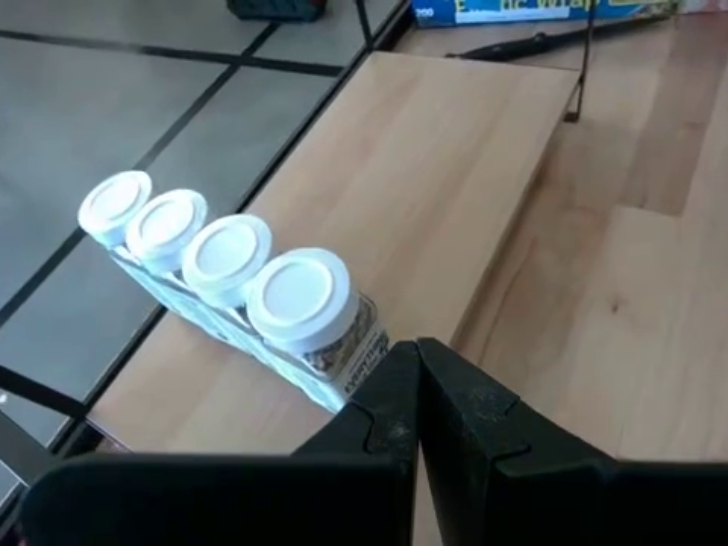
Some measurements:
Q: Need to know the nearer one: the shelf at (x=454, y=167) or point (x=94, y=332).
A: The shelf at (x=454, y=167).
Q: From this vantage point, how far off is point (x=144, y=337) in centimetres?
A: ~38.0 cm.
Q: I'd like to know which is nearer the camera: point (x=496, y=213) or point (x=519, y=91).
A: Point (x=496, y=213).
Q: Say the depth of point (x=308, y=319). [centimetres]
A: ~19.1 cm.
Q: What's the distance to point (x=132, y=90) from the camera position in centimetres?
A: ~235.2 cm.
Q: what is distance of point (x=429, y=123) to the camera
[centimetres]
A: ~39.9 cm.
